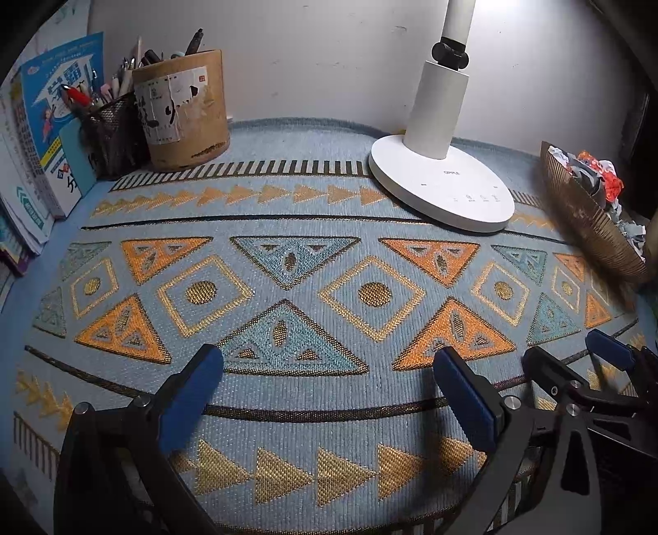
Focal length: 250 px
- how far behind the spot at pixel (x=193, y=96), depth-wise, is the spot at pixel (x=328, y=126)? Write numbers in words.
- one hundred eleven millimetres
- how far behind the spot at pixel (x=321, y=207), depth-wise, is the spot at pixel (x=432, y=154)? Write numbers in words.
- thirty-seven millimetres
- how far behind the spot at pixel (x=525, y=299), depth-wise, is the cardboard pen holder near (x=185, y=111)? Write numbers in words.
- twenty-four millimetres
